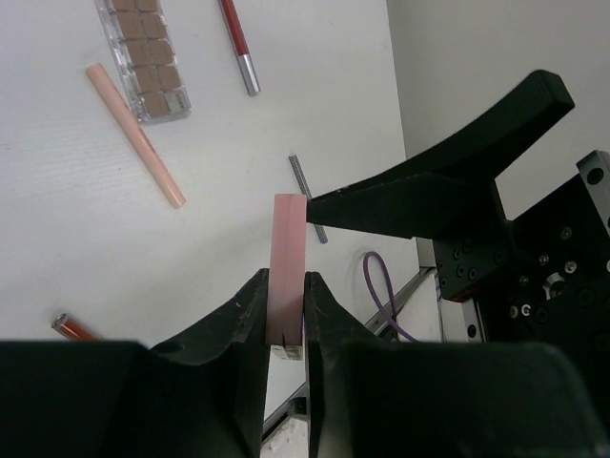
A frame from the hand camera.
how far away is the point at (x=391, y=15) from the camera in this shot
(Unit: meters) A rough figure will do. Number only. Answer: 0.69
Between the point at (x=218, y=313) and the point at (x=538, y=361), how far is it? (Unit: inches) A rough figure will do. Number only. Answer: 3
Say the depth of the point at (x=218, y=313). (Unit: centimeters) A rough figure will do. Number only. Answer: 10
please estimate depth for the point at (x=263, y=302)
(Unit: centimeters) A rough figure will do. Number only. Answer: 12
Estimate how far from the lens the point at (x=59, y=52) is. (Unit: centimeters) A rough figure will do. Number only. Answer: 27
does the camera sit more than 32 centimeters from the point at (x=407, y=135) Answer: Yep
